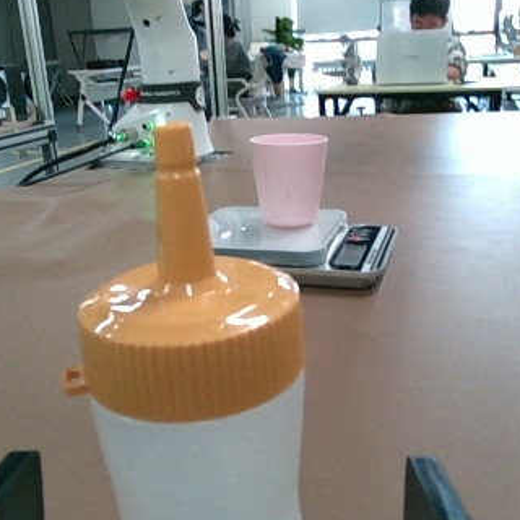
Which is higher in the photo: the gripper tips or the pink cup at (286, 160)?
The pink cup at (286, 160) is higher in the photo.

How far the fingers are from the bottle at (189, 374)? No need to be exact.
Close to 5 cm.

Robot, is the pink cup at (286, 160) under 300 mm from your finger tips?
no

